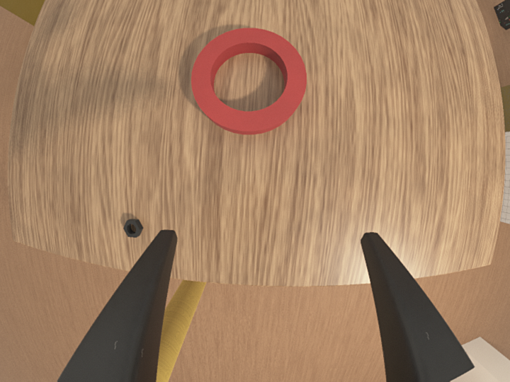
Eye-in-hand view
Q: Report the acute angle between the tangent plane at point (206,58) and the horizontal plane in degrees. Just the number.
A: 0
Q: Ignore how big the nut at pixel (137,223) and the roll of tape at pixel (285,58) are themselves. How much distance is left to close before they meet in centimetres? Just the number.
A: 13.7
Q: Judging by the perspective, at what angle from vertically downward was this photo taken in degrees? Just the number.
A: 5
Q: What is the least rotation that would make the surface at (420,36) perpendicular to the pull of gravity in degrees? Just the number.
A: 0
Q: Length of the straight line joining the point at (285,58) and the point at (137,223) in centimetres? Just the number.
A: 23.6
